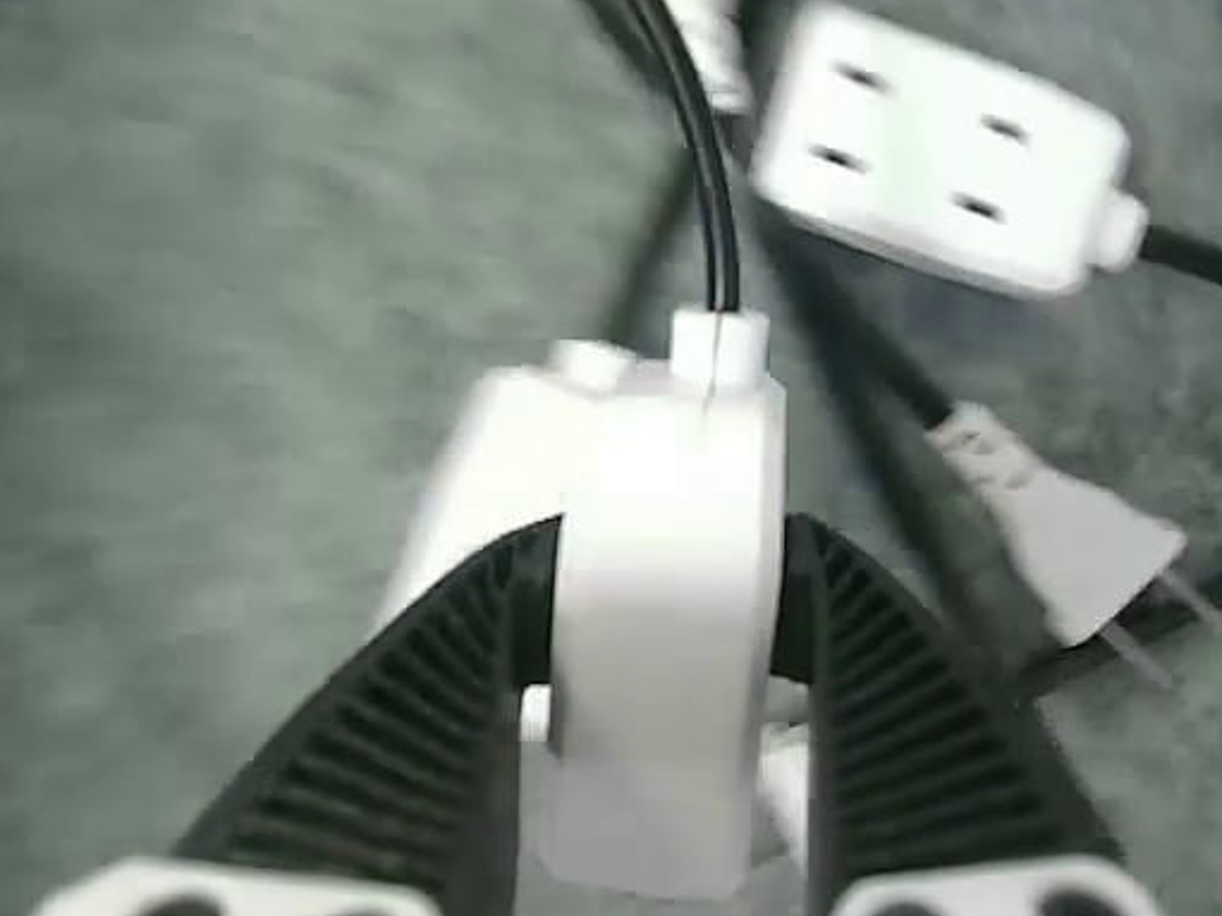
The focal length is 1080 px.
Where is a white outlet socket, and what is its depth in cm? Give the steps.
Position in the image: (943, 137)
Edge pixels: (773, 99), (1142, 232)
Apparent size = sqrt((1142 - 773)**2 + (232 - 99)**2) = 392 px
True size ~ 6.1 cm
Distance = focal length * true size / apparent size = 1080 * 6.1 / 392 = 16.8 cm
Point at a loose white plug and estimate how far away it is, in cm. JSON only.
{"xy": [1065, 558], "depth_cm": 17.0}
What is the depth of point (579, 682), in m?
0.116
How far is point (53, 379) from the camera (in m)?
0.177
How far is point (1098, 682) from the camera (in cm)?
18.0
